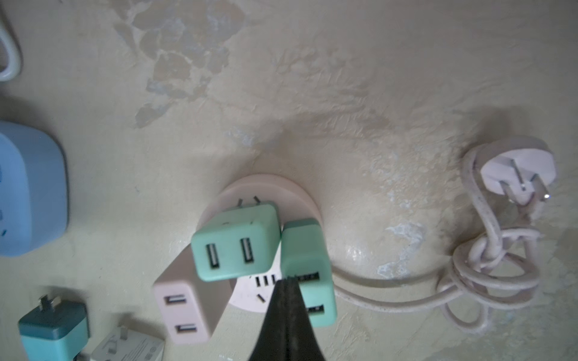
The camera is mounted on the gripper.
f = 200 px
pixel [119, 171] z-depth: 7 in
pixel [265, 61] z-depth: 6 in
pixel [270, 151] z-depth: 7 in
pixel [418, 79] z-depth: 6 in
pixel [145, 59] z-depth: 6 in
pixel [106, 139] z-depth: 7 in
